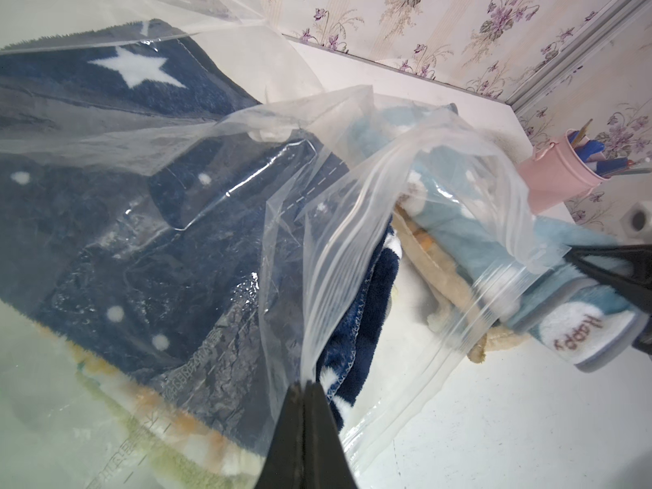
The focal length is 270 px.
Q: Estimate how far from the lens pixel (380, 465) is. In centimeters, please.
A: 26.0cm.
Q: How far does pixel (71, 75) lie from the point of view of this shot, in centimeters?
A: 19.6cm.
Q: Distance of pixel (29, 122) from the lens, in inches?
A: 6.8in.
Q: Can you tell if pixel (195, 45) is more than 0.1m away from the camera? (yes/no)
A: Yes.
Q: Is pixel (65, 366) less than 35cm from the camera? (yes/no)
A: Yes.
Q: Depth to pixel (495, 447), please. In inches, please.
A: 12.5in.
